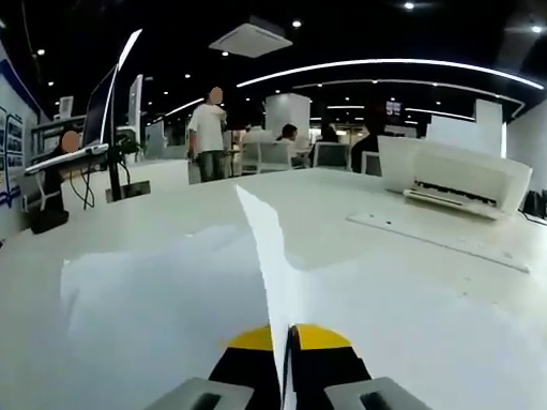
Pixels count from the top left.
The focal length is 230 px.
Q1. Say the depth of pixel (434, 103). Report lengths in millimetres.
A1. 4202 millimetres

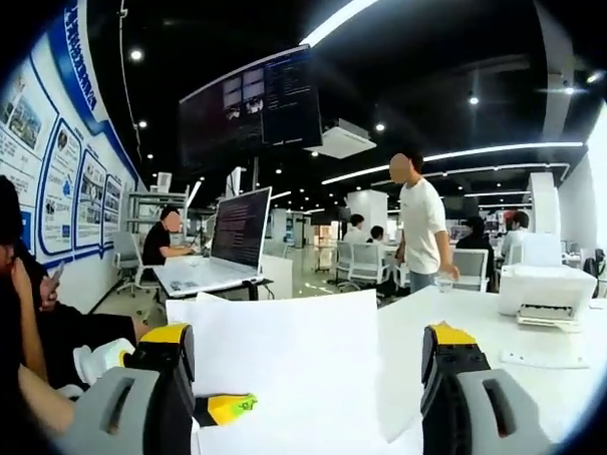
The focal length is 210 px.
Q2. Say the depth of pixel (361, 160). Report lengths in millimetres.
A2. 4528 millimetres

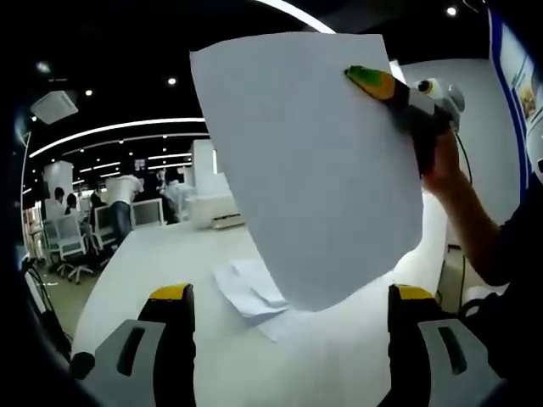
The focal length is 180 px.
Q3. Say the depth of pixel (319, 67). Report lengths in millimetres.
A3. 134 millimetres

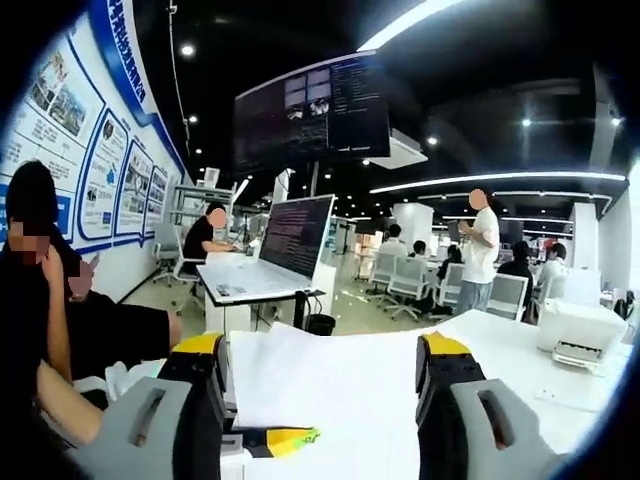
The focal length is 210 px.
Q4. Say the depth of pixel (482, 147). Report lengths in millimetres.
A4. 2480 millimetres

